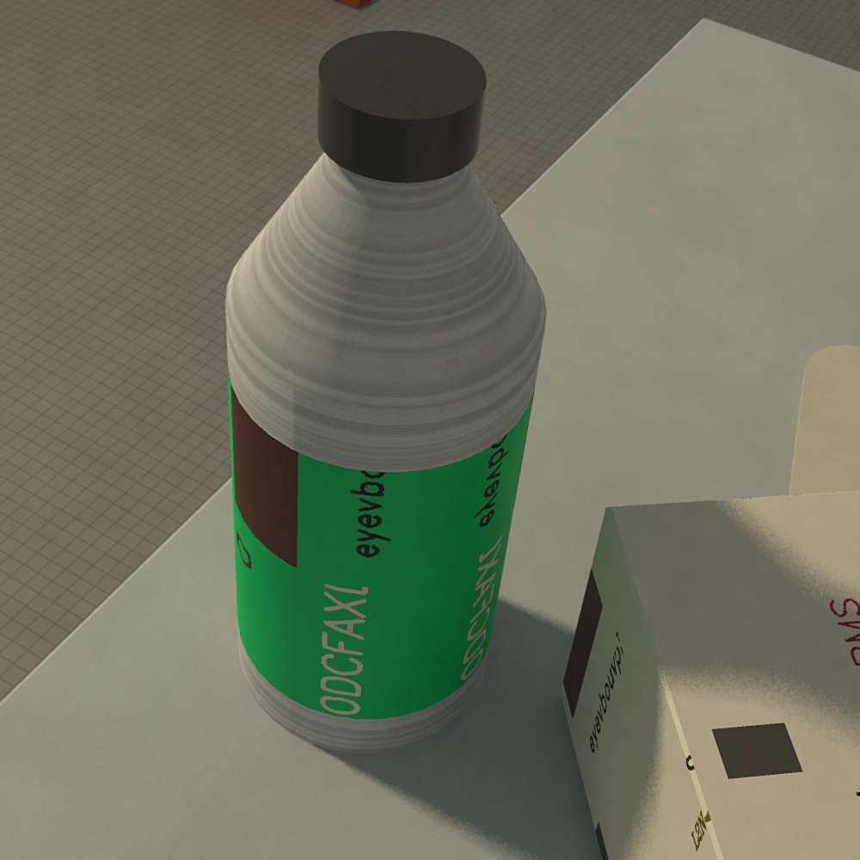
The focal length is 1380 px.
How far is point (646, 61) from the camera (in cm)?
225.2
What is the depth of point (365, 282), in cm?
25.4
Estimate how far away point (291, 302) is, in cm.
26.1
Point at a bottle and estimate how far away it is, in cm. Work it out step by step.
Location: (379, 407)
Opposite edges: (229, 396), (534, 386)
Span in the image = √((534 − 229)² + (396 − 386)²) = 305 px
Physical span ≈ 6.3 cm
Depth = focal length × physical span / span in the image = 1380 × 6.3 / 305 = 28.5 cm
